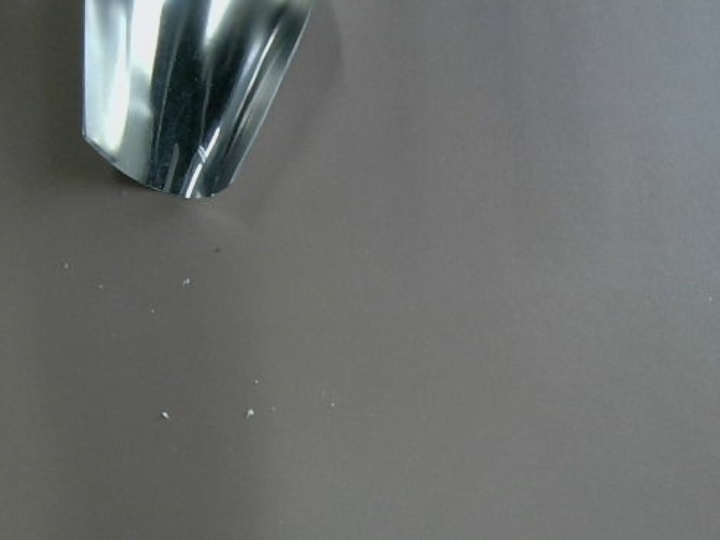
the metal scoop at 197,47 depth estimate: 296 mm
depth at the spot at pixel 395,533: 319 mm
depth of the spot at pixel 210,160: 302 mm
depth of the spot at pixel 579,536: 316 mm
